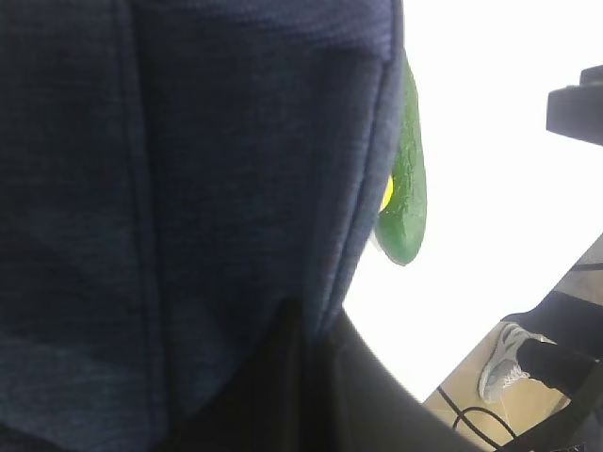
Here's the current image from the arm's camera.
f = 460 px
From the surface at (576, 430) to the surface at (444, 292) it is 11.0 in.
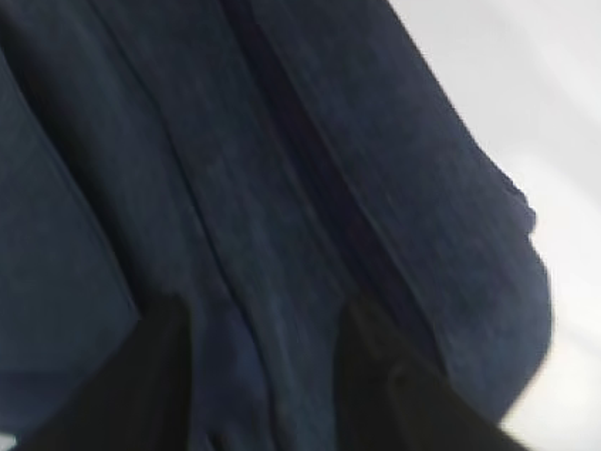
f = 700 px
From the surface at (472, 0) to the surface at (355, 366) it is 13.6 in.
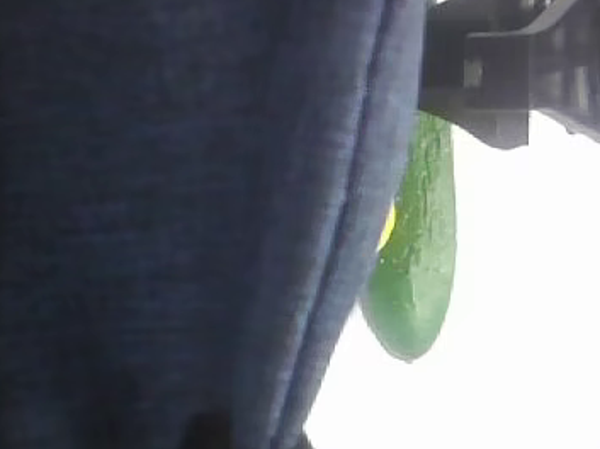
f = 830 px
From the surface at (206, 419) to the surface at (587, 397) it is 16.7 in.
